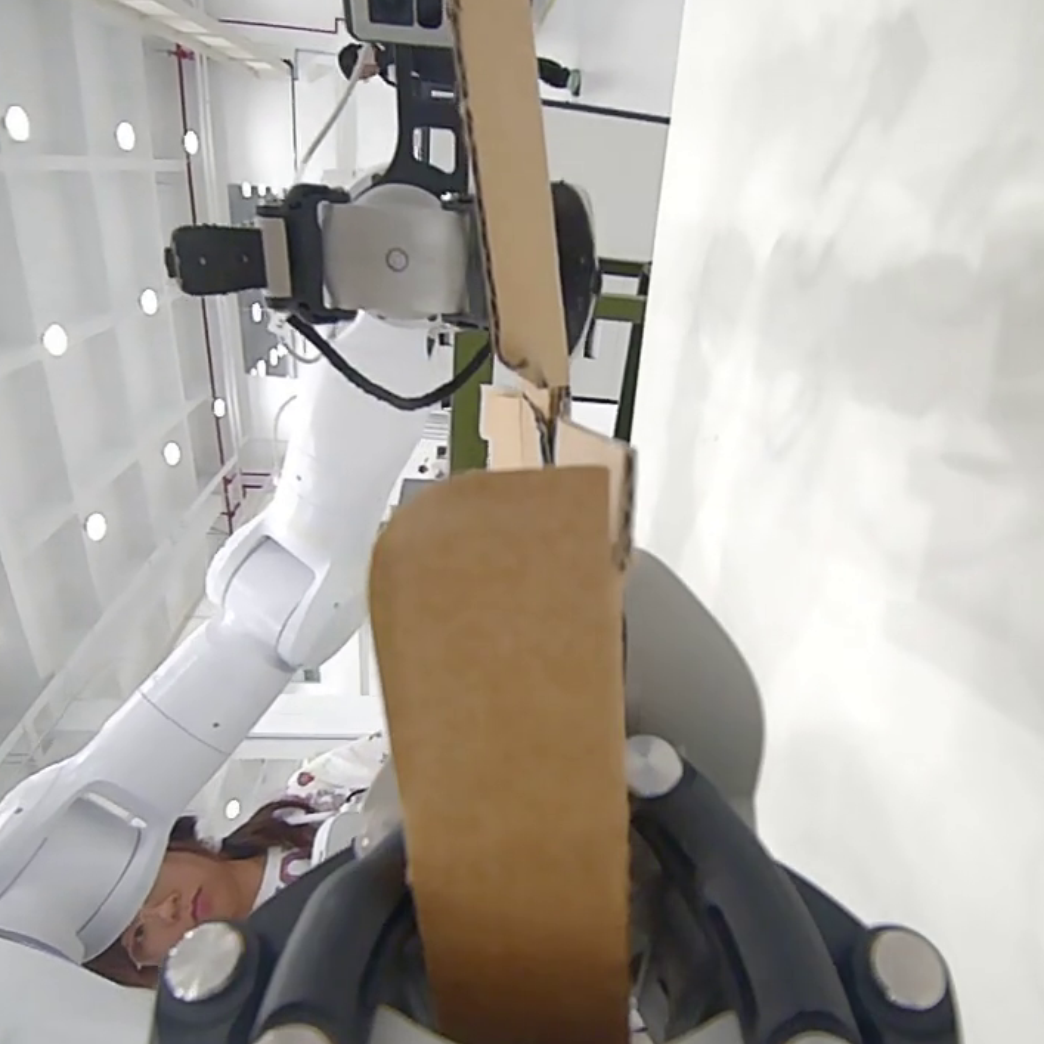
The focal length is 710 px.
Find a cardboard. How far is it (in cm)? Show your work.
Pixel: (498, 573)
Edges: (395, 769), (623, 762)
Size in pixels = √((623 - 395)² + (769 - 762)²) = 228 px
Physical size ≈ 2.4 cm
Distance = focal length · physical size / size in pixels = 710 · 2.4 / 228 = 7.5 cm
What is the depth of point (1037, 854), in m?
0.213
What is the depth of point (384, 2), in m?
0.248
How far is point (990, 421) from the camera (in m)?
0.234
